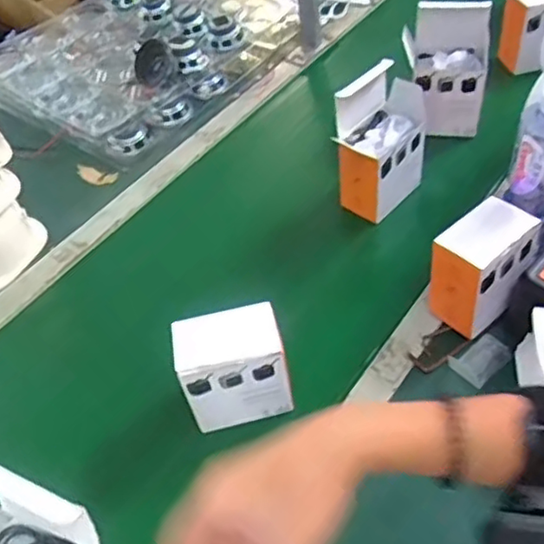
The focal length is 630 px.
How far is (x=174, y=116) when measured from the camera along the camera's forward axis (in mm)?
994

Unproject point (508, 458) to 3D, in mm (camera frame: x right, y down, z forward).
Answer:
(123, 97, 320)

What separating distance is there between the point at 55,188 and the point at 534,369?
0.676 metres

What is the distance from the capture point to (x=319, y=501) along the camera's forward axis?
12.66 inches

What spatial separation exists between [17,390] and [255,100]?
1.825 ft

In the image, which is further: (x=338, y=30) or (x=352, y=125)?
(x=338, y=30)

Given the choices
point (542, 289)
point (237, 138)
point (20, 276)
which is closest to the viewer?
point (542, 289)

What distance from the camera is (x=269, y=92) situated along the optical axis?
102.6 cm

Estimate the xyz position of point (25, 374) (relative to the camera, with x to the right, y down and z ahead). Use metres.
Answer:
(-0.312, 0.131, 0.819)

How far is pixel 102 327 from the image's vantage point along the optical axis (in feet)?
2.850

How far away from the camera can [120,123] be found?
3.152ft

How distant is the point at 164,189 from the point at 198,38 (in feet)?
1.026

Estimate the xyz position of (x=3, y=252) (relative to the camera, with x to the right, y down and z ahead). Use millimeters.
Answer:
(-330, -24, 799)

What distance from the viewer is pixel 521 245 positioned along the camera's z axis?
63.0 cm

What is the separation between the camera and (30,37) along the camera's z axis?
111.0 cm

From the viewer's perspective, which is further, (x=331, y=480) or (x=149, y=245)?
(x=149, y=245)

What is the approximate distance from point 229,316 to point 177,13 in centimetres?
68.9

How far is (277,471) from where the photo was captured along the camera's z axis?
327mm

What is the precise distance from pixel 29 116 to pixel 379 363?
2.370 ft

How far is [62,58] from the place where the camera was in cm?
107.4

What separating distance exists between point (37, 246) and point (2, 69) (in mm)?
396

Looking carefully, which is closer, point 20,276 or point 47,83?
point 20,276

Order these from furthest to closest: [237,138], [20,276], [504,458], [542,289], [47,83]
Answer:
1. [47,83]
2. [237,138]
3. [20,276]
4. [542,289]
5. [504,458]
